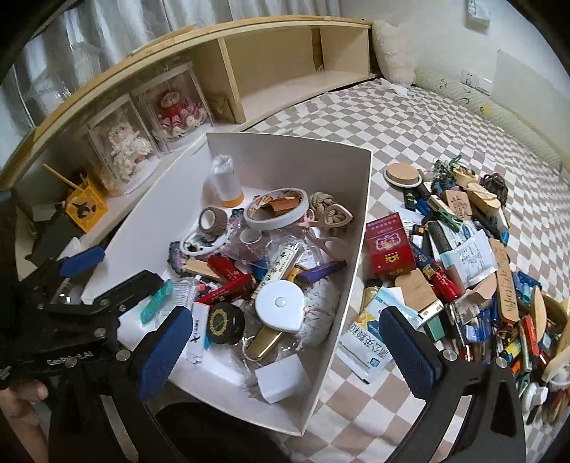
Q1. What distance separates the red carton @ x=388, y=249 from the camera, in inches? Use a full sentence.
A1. The camera sees the red carton @ x=388, y=249 at a depth of 10.5 inches.

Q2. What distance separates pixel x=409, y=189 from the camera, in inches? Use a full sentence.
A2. The camera sees pixel x=409, y=189 at a depth of 14.5 inches.

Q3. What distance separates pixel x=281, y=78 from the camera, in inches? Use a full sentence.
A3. The camera sees pixel x=281, y=78 at a depth of 29.0 inches.

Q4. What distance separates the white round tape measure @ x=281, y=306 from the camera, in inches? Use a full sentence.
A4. The camera sees the white round tape measure @ x=281, y=306 at a depth of 8.6 inches.

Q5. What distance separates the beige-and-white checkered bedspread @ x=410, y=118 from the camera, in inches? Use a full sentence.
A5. The camera sees the beige-and-white checkered bedspread @ x=410, y=118 at a depth of 20.9 inches.

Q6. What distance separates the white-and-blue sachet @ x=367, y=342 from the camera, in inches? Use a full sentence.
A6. The camera sees the white-and-blue sachet @ x=367, y=342 at a depth of 8.7 inches.

